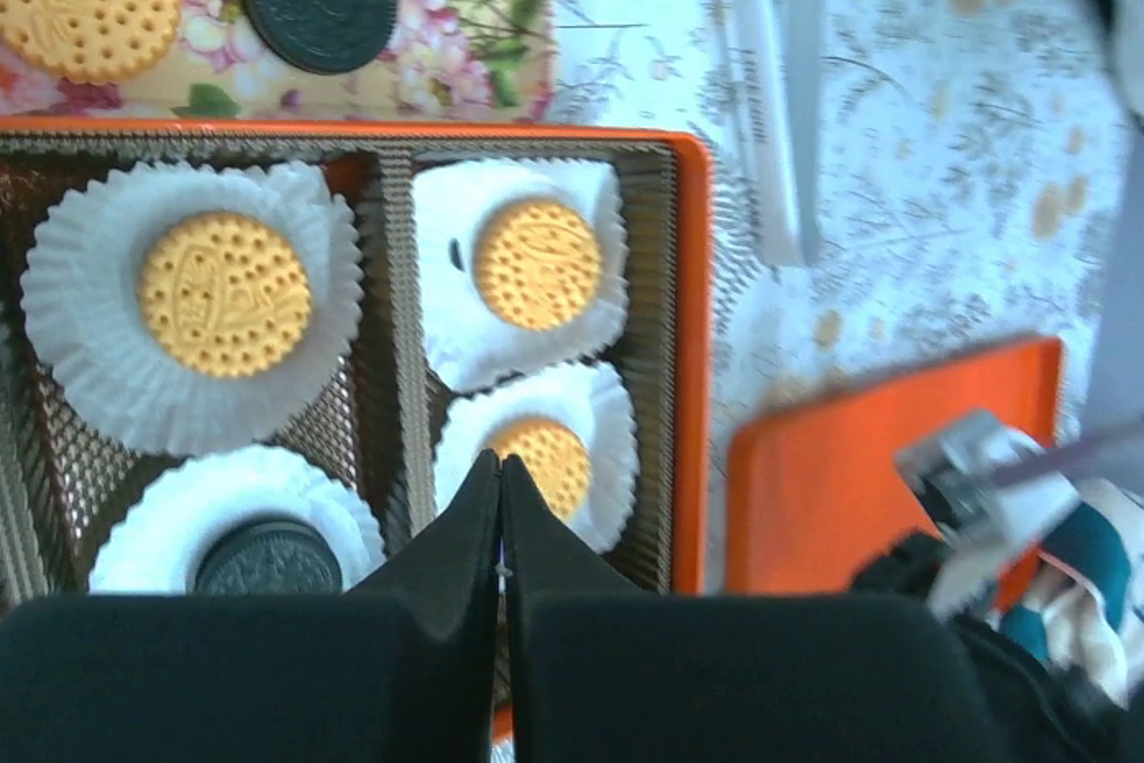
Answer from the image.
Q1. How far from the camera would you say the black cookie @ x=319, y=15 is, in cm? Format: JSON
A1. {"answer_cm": 20.9}

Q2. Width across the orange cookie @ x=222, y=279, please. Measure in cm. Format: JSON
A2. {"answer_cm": 4.8}

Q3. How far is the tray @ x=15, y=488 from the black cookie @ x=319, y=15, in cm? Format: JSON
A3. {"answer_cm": 16.0}

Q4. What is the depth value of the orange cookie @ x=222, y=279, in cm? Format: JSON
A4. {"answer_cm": 20.7}

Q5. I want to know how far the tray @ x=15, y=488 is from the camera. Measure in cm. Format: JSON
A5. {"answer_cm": 19.1}

